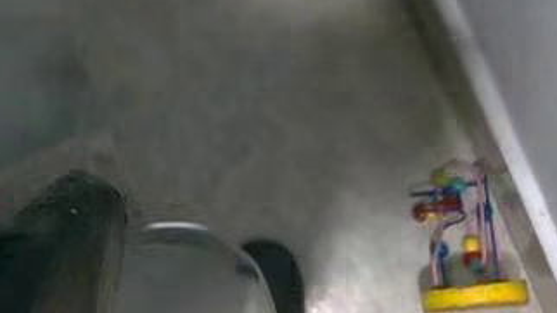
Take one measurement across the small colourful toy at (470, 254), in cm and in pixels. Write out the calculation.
Actual span ≈ 12.7 cm
Endpoints: (459, 160), (476, 306)
Span in pixels = √((476 − 459)² + (306 − 160)²) = 147 px
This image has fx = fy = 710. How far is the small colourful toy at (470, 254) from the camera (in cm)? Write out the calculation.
Depth = focal length × actual span ÷ span in pixels = 710 × 12.7 ÷ 147 = 61.3 cm
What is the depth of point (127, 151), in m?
0.636
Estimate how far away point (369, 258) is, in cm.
63.2
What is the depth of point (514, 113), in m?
0.522
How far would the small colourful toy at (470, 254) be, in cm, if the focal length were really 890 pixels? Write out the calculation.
Depth = focal length × actual span ÷ span in pixels = 890 × 12.7 ÷ 147 = 76.9 cm
